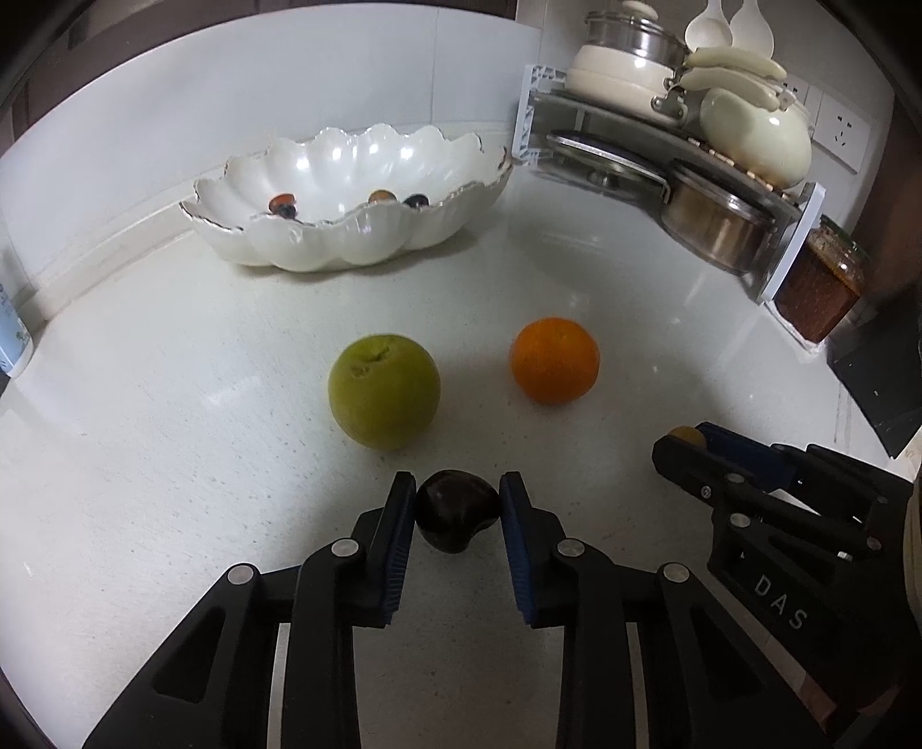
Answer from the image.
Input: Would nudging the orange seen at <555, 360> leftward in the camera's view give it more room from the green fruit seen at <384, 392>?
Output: No.
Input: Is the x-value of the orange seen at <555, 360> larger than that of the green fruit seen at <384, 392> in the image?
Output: Yes.
